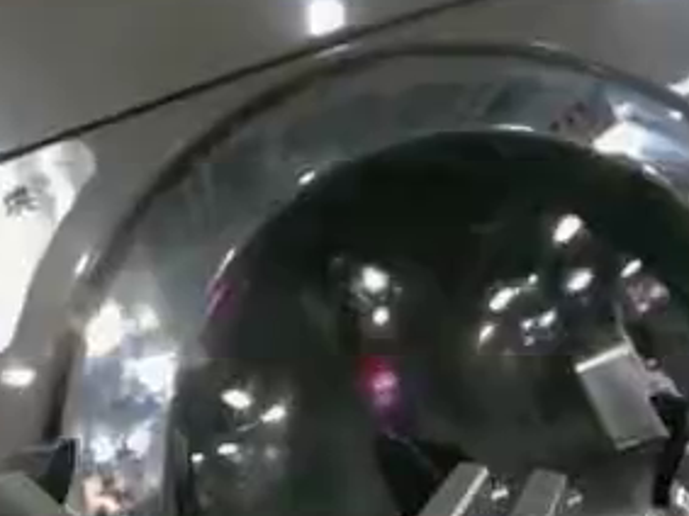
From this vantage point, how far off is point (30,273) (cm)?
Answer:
49.3 cm
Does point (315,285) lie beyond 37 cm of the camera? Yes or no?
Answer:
Yes
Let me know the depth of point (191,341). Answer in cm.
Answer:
47.5 cm
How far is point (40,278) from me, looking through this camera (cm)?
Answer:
49.3 cm
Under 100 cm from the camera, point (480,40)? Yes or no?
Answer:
Yes
